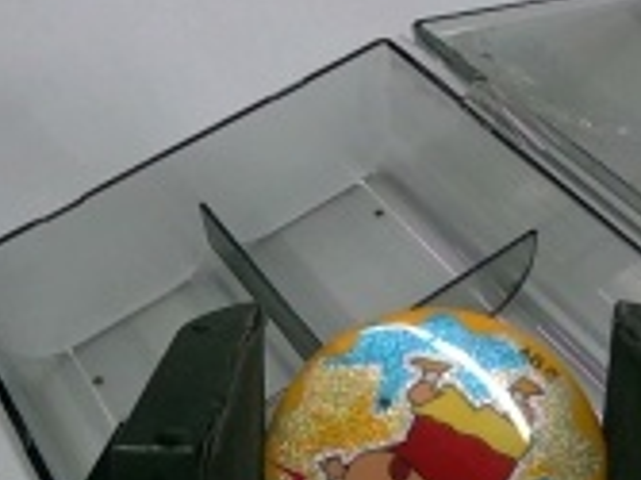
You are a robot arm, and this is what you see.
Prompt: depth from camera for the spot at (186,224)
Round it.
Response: Looking through the camera, the spot at (186,224) is about 0.22 m away.

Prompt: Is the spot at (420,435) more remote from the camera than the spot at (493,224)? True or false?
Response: False.

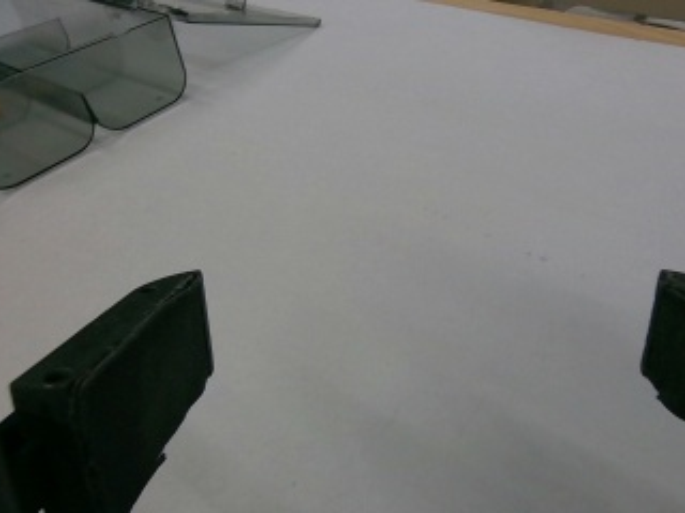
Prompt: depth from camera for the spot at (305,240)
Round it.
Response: Looking through the camera, the spot at (305,240) is about 0.19 m away.

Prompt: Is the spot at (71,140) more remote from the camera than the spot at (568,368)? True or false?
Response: True.

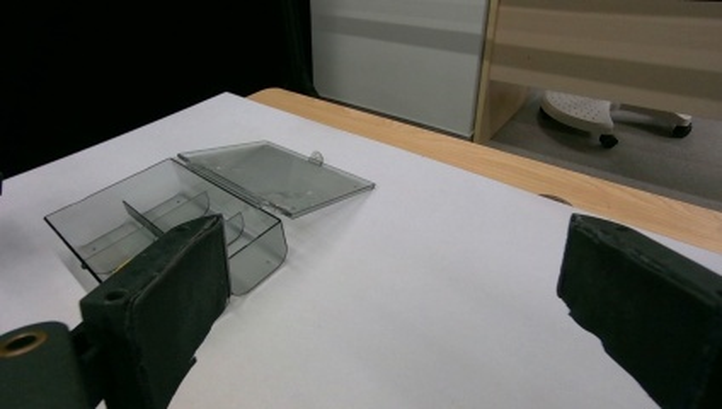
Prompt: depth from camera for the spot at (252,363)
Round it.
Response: Looking through the camera, the spot at (252,363) is about 0.25 m away.

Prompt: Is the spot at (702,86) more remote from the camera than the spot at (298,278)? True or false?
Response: True.

